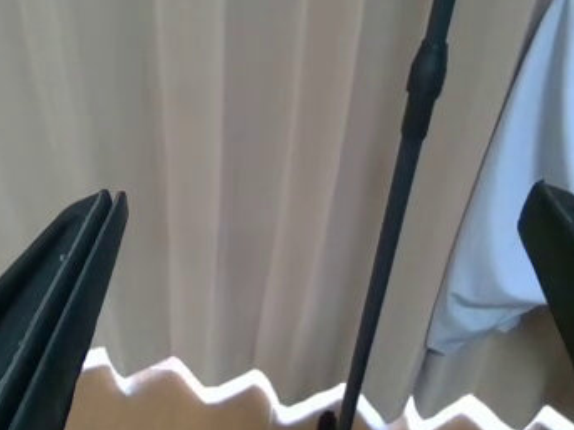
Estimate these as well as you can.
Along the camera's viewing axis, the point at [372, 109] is 80.2 centimeters out.
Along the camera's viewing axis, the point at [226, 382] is 118.2 centimeters out.
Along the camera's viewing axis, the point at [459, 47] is 74.9 centimeters out.
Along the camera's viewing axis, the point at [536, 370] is 107.0 centimeters out.
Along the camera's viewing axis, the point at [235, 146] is 87.0 centimeters out.
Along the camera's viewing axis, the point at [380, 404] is 114.1 centimeters out.
